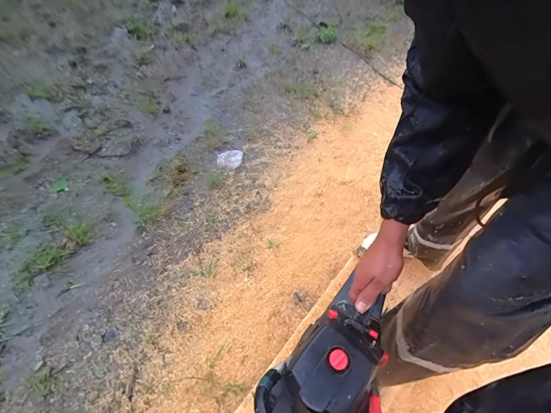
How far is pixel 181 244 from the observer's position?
123.3 centimetres

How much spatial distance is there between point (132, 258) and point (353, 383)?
105.3 centimetres

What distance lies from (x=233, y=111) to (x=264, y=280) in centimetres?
125.4

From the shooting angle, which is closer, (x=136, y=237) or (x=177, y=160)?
(x=136, y=237)

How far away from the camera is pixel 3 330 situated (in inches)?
39.99

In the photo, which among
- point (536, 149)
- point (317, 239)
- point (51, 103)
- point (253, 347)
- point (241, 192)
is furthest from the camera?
point (51, 103)

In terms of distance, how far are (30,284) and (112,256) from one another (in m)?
0.30

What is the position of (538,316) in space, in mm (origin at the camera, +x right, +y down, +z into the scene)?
(377, 158, 405)

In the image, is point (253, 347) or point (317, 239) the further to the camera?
point (317, 239)

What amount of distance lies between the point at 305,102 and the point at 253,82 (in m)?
0.56

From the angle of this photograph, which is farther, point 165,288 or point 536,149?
point 165,288

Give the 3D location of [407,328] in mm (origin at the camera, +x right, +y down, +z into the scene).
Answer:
(251, 233, 539)

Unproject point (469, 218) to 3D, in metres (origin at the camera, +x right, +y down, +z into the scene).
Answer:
(0.499, 0.032, 0.727)

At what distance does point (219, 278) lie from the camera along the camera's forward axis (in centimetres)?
114.1

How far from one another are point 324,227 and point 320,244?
0.309 ft

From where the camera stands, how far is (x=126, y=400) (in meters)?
0.88

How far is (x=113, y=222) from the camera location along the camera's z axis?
4.256 ft

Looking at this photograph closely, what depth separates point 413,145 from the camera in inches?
16.58

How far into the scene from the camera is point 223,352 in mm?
947

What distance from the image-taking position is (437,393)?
0.86m

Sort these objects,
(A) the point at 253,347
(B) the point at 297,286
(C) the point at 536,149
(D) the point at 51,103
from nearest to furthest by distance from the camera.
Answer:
(C) the point at 536,149
(A) the point at 253,347
(B) the point at 297,286
(D) the point at 51,103

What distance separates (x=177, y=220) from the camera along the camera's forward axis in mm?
1322

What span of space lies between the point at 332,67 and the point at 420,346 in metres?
2.49
